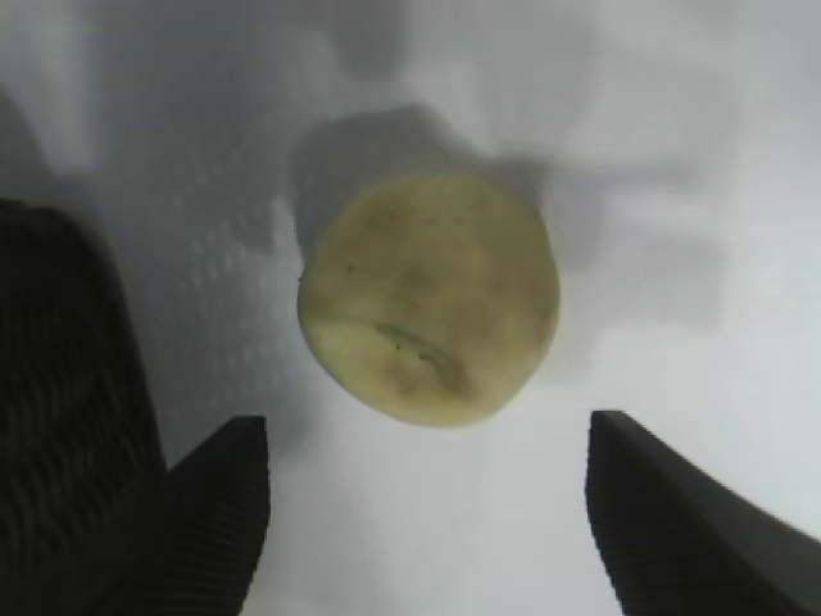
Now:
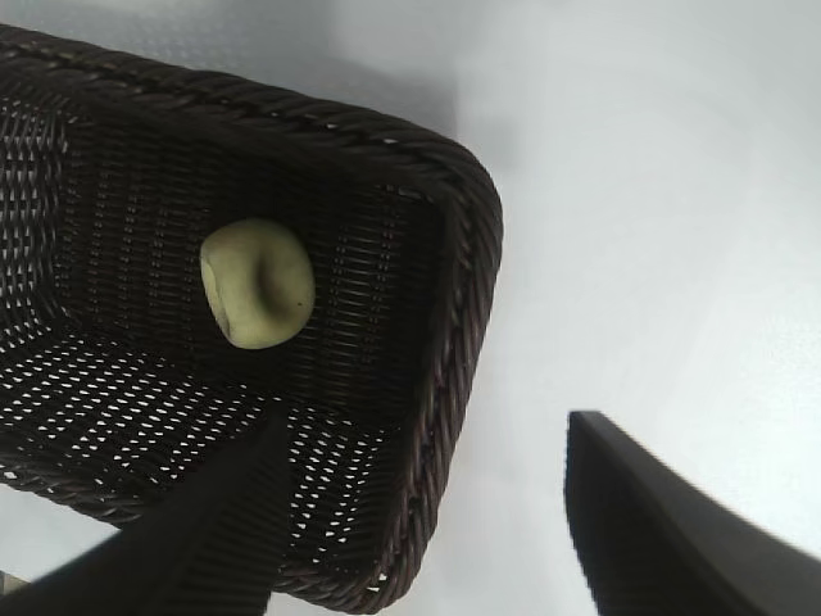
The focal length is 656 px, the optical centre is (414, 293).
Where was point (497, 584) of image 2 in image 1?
out of view
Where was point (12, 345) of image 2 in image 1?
out of view
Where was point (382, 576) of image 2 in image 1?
out of view
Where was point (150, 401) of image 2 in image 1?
out of view
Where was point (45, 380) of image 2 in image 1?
out of view
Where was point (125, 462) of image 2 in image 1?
out of view
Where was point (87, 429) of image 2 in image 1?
out of view
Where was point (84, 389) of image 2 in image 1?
out of view
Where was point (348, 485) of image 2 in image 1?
out of view
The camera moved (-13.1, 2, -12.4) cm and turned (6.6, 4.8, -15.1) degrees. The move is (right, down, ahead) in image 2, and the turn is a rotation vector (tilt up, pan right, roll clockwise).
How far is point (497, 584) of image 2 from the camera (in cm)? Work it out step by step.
Same point in image 1: out of view, so can't triangulate
Depth by eye: about 34.9 cm
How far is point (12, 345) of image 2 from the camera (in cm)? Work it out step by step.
Same point in image 1: out of view, so can't triangulate
Depth by eye: about 35.4 cm
